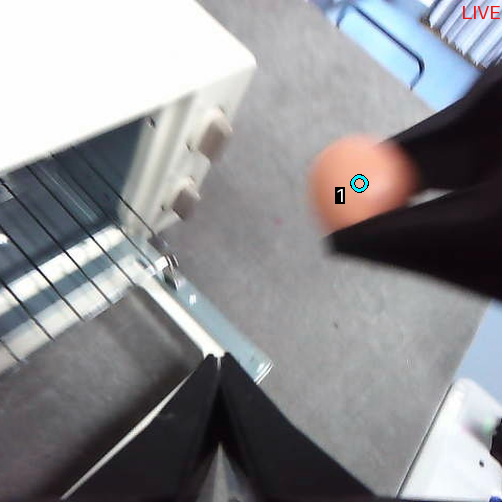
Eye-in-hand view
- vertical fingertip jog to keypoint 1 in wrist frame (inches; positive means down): -1.2
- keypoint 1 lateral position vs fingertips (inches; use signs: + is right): 2.1
